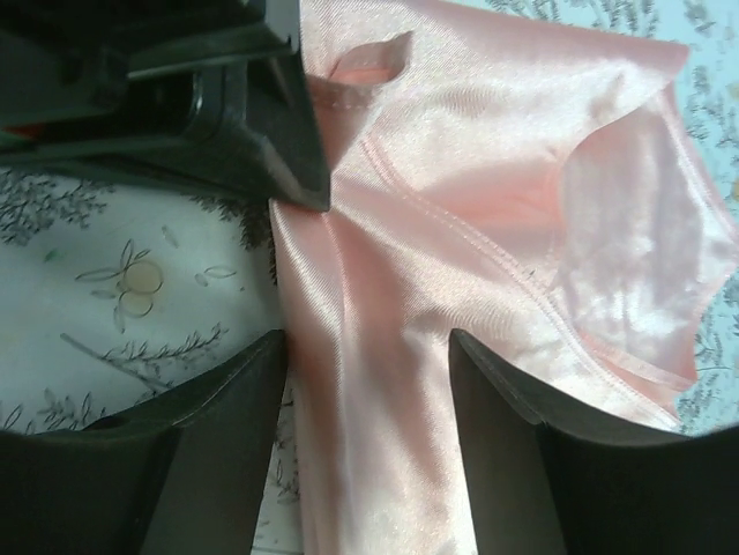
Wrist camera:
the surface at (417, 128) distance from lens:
6.8 inches
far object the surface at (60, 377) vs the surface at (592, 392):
the surface at (592, 392)
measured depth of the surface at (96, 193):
4.8 inches
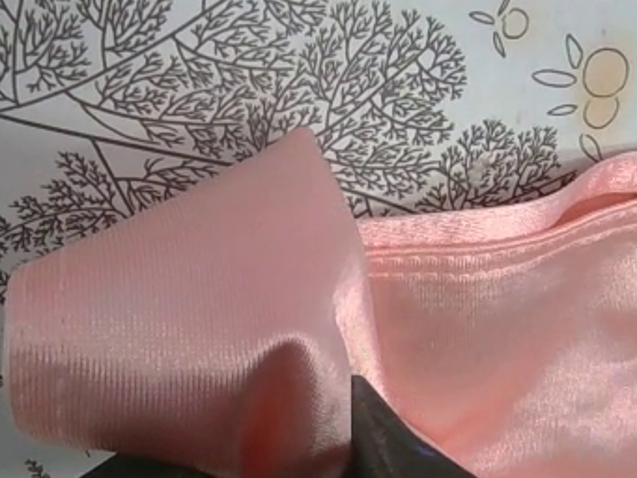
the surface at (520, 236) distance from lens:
6.1 inches
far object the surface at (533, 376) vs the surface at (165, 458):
the surface at (533, 376)
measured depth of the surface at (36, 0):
4.4 inches
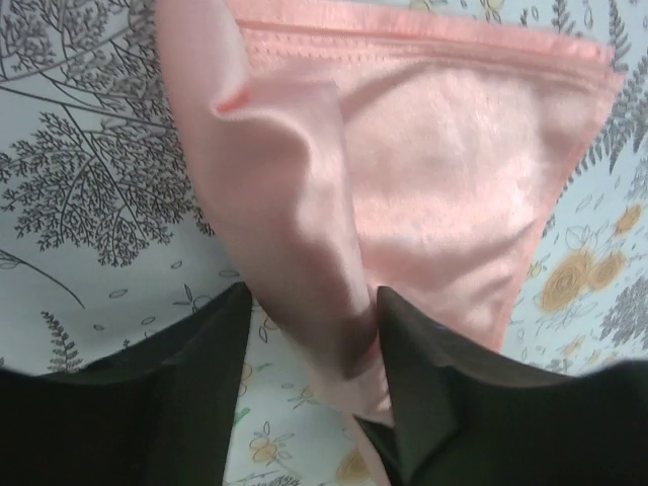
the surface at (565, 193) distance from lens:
8.3 inches
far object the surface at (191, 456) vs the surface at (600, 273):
the surface at (600, 273)
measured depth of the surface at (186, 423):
3.0 inches
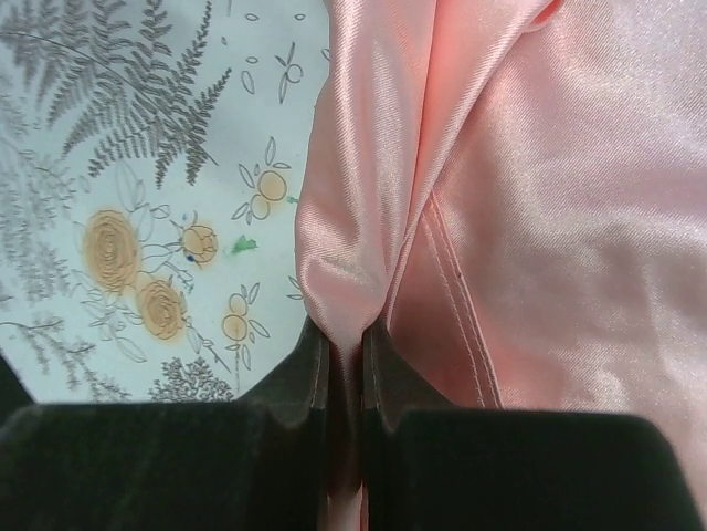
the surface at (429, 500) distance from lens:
1.2 inches
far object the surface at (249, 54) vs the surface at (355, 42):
the surface at (249, 54)
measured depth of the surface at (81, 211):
8.4 inches
